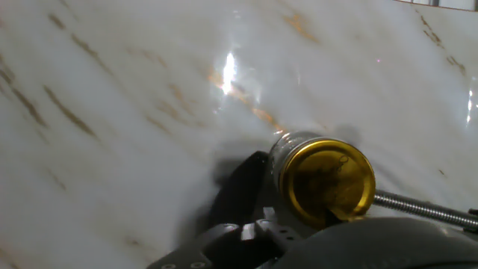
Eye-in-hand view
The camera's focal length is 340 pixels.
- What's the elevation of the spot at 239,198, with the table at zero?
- 1.8 centimetres
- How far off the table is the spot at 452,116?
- 0.0 centimetres
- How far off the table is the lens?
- 34.1 centimetres
